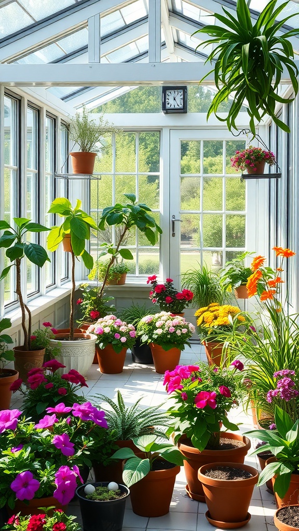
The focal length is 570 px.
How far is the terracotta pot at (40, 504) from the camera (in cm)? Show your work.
Endpoints: (8, 511), (67, 505)
True size ≈ 24.8 cm
Size in pixels = √((67 - 8)² + (511 - 505)²) = 59 px
Depth = focal length × true size / size in pixels = 570 × 24.8 / 59 = 239.6 cm
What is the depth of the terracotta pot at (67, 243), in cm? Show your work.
Endpoints: (66, 234), (68, 252)
True size ≈ 18.3 cm
Size in pixels = √((68 - 66)² + (252 - 234)²) = 18 px
Depth = focal length × true size / size in pixels = 570 × 18.3 / 18 = 579.5 cm
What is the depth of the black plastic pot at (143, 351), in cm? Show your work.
Endpoints: (138, 338), (138, 363)
True size ≈ 26.2 cm
Size in pixels = 363 - 338 = 25 px
Depth = focal length × true size / size in pixels = 570 × 26.2 / 25 = 597.4 cm
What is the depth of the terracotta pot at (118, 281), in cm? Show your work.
Endpoints: (106, 284), (126, 275)
True size ≈ 26.4 cm
Size in pixels = √((126 - 106)² + (284 - 275)²) = 22 px
Depth = focal length × true size / size in pixels = 570 × 26.4 / 22 = 684.0 cm
